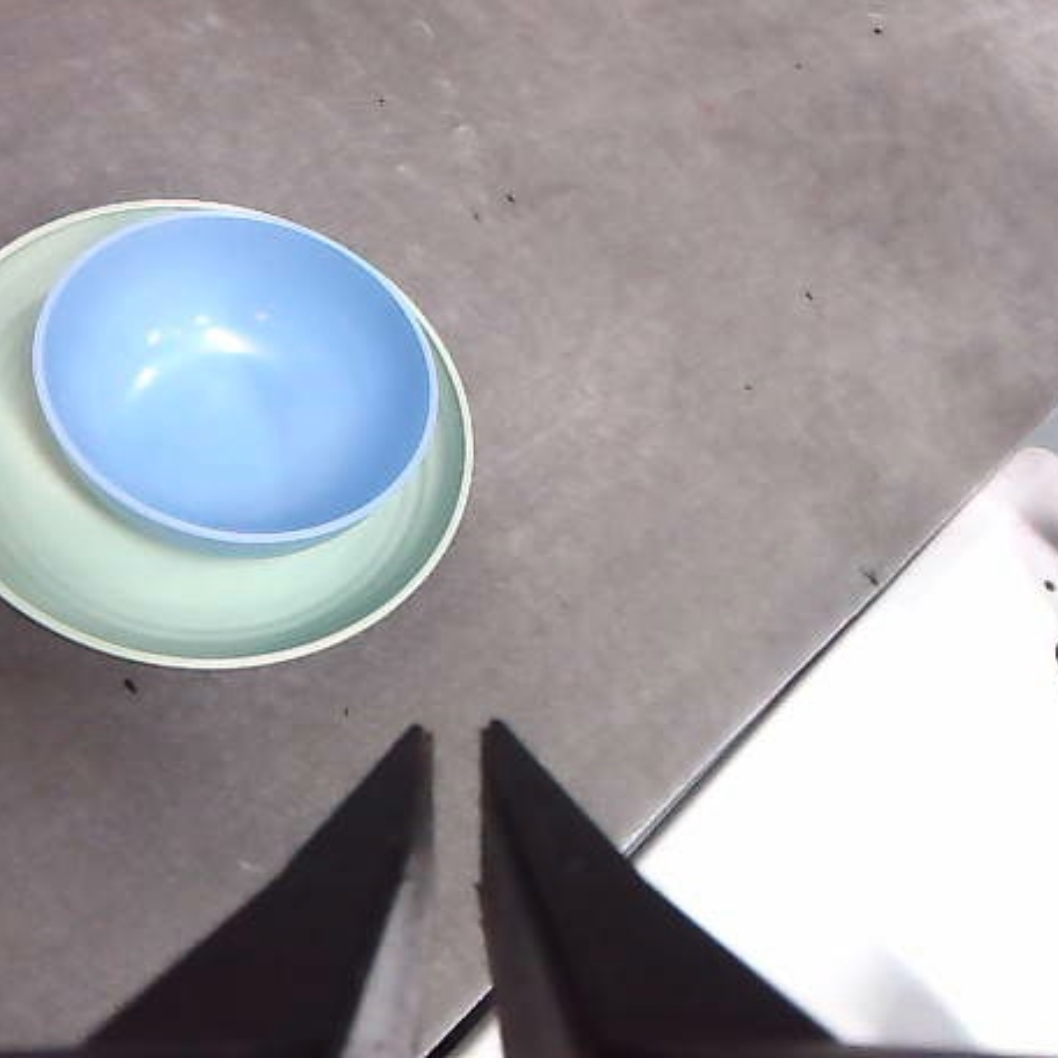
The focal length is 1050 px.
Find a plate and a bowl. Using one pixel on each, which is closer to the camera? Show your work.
Plate: at (49, 548), depth ≈ 36.6 cm
Bowl: at (235, 372), depth ≈ 42.1 cm
Depths: 36.6 < 42.1
Closer to the camera: plate
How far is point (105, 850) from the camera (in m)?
0.33
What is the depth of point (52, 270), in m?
0.41
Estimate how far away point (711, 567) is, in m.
0.45
